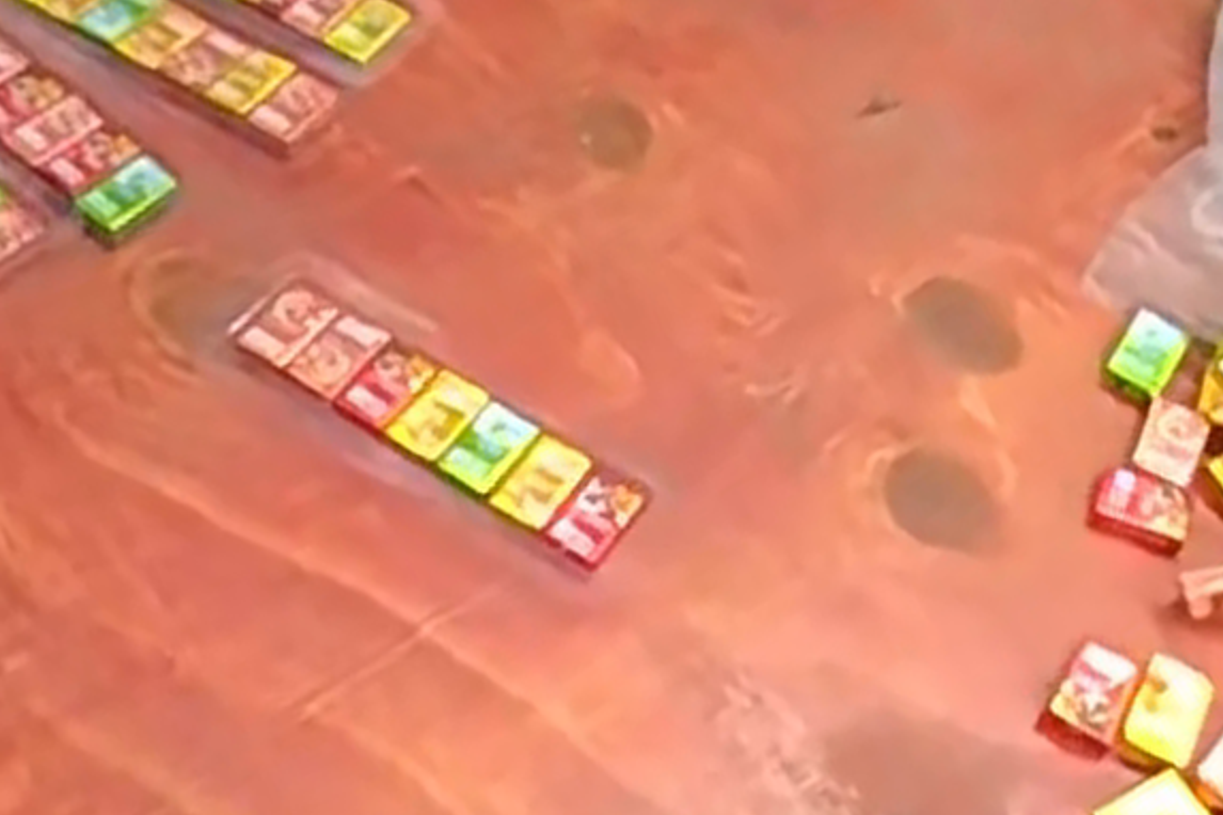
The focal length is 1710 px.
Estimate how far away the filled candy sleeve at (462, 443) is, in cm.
45.7
